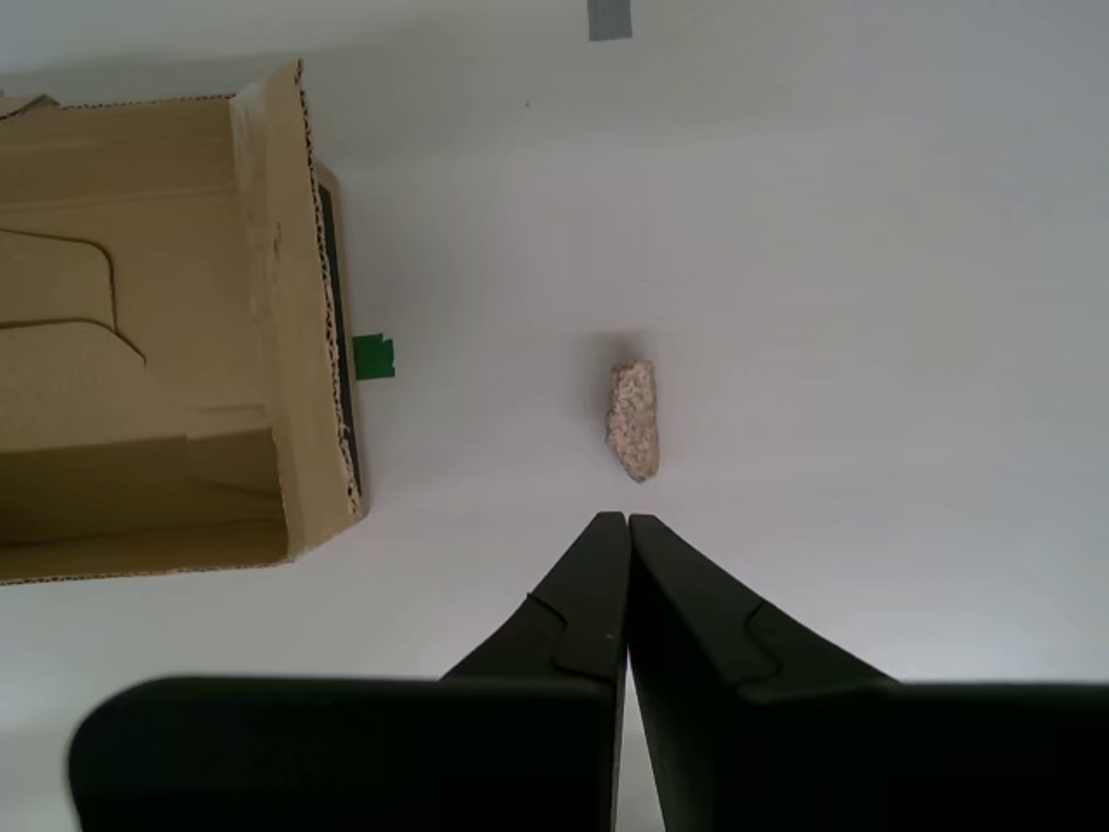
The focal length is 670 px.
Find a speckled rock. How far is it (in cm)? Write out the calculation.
Pixel: (633, 425)
Opposite edges: (628, 363), (635, 479)
Size in pixels = sqrt((635 - 628)**2 + (479 - 363)**2) = 116 px
Actual size ~ 6.5 cm
Distance from the camera = focal length * actual size / size in pixels = 670 * 6.5 / 116 = 37.5 cm
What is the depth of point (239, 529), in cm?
37.3
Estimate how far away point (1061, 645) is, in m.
0.388
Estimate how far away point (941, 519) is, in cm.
38.9
